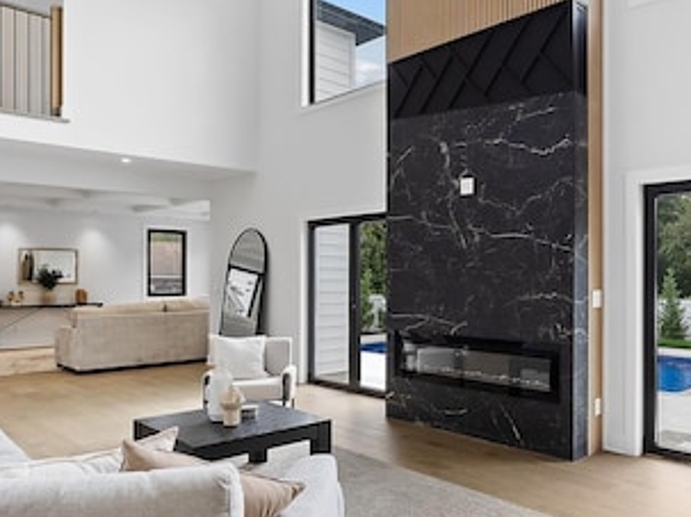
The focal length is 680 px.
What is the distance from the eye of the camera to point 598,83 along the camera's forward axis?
14.8ft

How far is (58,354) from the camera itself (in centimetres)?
913

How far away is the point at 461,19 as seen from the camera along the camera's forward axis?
5.07 metres

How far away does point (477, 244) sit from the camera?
194 inches

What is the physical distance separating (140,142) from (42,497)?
622 cm

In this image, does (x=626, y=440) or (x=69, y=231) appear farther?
(x=69, y=231)

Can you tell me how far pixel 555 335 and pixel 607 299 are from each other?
48 cm

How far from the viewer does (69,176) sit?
800cm

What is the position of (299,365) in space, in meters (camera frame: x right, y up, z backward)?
(-0.46, -1.19, -7.65)

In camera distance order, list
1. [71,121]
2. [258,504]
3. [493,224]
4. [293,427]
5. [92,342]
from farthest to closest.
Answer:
1. [92,342]
2. [71,121]
3. [493,224]
4. [293,427]
5. [258,504]

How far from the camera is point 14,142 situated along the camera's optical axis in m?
6.93

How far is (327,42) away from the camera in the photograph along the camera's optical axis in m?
7.64

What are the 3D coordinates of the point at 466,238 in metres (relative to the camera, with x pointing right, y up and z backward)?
(0.93, 0.16, -5.02)

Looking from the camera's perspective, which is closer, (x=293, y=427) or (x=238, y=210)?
(x=293, y=427)

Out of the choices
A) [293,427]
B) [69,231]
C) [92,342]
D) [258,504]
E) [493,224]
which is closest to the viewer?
[258,504]

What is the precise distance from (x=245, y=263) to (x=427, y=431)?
400 cm

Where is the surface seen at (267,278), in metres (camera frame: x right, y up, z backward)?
(-0.86, -0.24, -8.15)

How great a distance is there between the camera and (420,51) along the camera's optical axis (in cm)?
541

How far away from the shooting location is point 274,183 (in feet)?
26.4

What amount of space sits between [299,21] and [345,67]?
826mm

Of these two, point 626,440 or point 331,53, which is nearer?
point 626,440

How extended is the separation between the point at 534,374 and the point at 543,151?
60.9 inches

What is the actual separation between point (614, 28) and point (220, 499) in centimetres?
415
